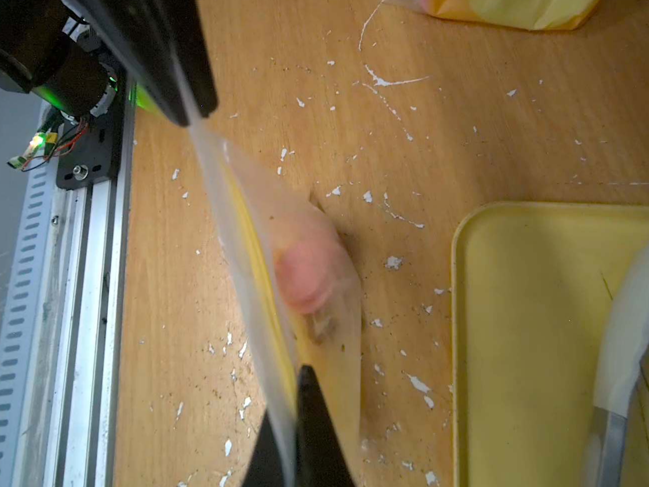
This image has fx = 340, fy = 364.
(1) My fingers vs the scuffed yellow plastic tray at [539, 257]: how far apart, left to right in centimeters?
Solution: Right by 15.7 centimetres.
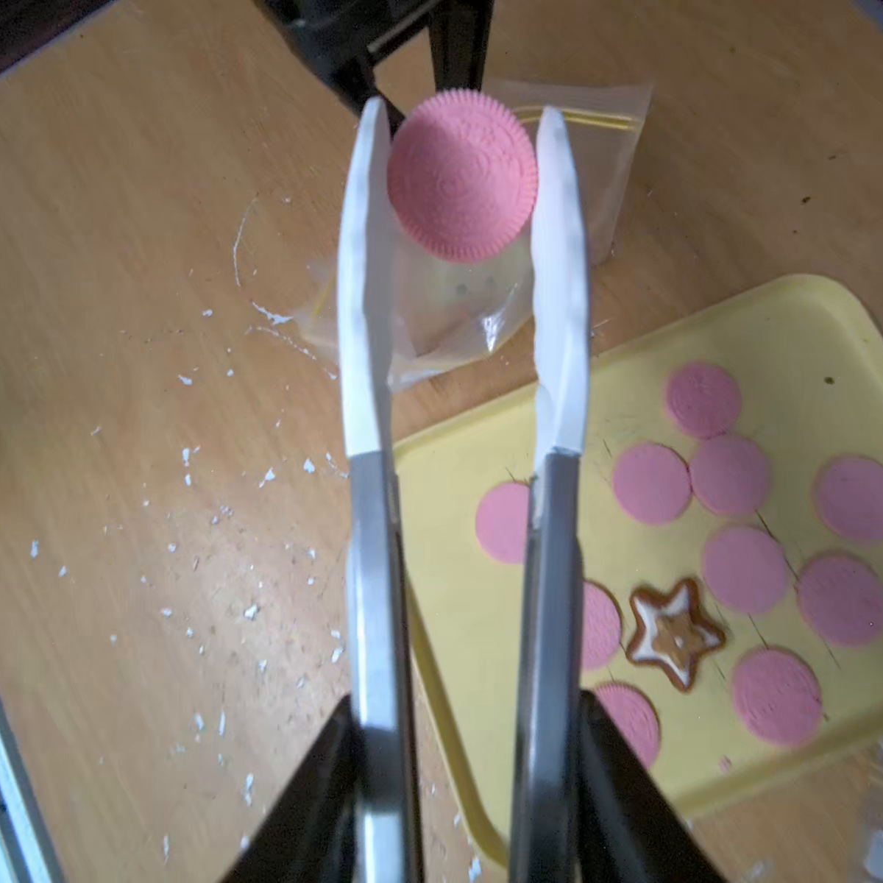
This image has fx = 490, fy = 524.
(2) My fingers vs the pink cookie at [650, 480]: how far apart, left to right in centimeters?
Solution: Right by 10.9 centimetres.
